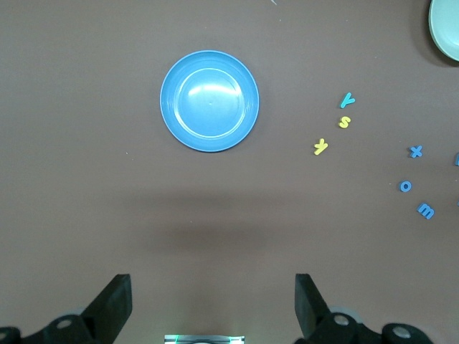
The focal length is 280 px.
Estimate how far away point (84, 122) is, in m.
0.575
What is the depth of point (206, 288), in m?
0.655
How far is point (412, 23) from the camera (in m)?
0.569
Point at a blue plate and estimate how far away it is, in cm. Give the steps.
Pixel: (209, 99)
Opposite edges: (209, 50), (209, 151)
Span in pixels = 151 - 50 = 101 px
Physical span ≈ 19.9 cm
Distance = focal length · physical span / span in pixels = 280 · 19.9 / 101 = 55.2 cm
